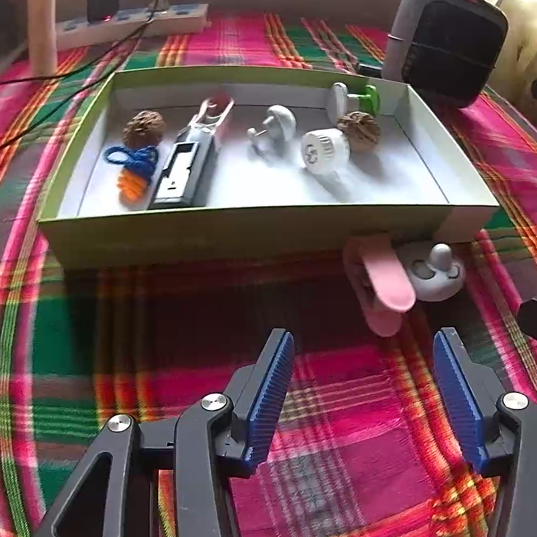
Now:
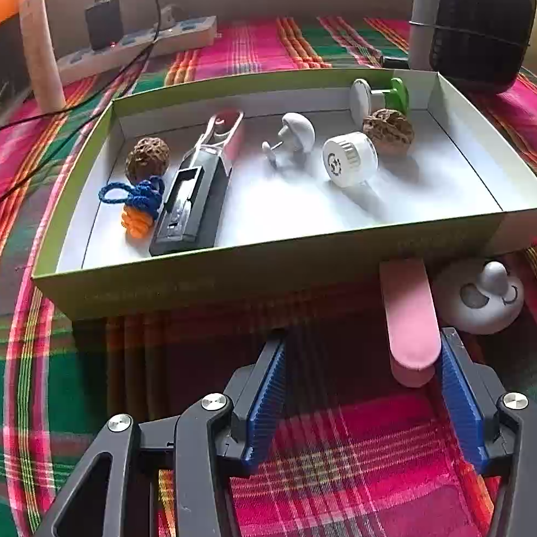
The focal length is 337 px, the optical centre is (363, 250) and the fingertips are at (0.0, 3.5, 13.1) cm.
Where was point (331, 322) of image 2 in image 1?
[303, 283]
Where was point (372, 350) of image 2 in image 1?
[338, 309]
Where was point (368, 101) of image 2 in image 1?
[345, 103]
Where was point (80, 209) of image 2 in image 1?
[79, 167]
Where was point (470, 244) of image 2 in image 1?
[422, 230]
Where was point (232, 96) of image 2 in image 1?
[225, 84]
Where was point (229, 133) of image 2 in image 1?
[221, 117]
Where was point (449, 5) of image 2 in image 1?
[427, 25]
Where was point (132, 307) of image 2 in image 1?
[126, 258]
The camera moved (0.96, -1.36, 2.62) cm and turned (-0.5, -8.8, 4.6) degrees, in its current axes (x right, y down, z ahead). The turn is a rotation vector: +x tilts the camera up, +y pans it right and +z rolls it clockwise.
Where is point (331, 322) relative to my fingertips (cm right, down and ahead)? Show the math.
Match in image 1: (303, 283)
Lens distortion: small
Without the rotation = (303, 283) rotated by (0.5, 8.8, -4.6) degrees = (358, 282)
Shift in y = 282 - 322 = -40 px
Pixels from centre = 282 - 250 = 32 px
Depth = (focal length × move down - pixels from centre × move ahead) / shift = (337 × (-1.36) - 32 × 2.62) / (-40) = (-458.32 - 83.84) / (-40) = -542.16 / (-40) = 13.6 cm
Right of the camera = (x - centre x) × depth / focal length = (331 - 363) × 13.6 / 337 = -1.3 cm
Down from the camera = (y - centre y) × depth / focal length = (322 - 250) × 13.6 / 337 = 2.9 cm
Offset = (right, down, depth) - fingertips = (-1.3, 2.9, 13.6) - (0.0, 3.5, 13.1) = (-1.3, -0.6, 0.5) cm
Between the fingers? maybe
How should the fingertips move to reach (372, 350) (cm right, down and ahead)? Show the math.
Match in image 1: (338, 309)
Lens distortion: small
Without the rotation = (338, 309) rotated by (0.5, 8.8, -4.6) degrees = (395, 306)
Shift in y = 306 - 350 = -44 px
Pixels from centre = 306 - 250 = 56 px
Depth = (focal length × move down - pixels from centre × move ahead) / shift = (337 × (-1.36) - 56 × 2.62) / (-44) = (-458.32 - 146.72) / (-44) = -605.04 / (-44) = 13.8 cm
Right of the camera = (x - centre x) × depth / focal length = (372 - 363) × 13.8 / 337 = 0.4 cm
Down from the camera = (y - centre y) × depth / focal length = (350 - 250) × 13.8 / 337 = 4.1 cm
Offset = (right, down, depth) - fingertips = (0.4, 4.1, 13.8) - (0.0, 3.5, 13.1) = (0.4, 0.6, 0.7) cm
Between the fingers? maybe
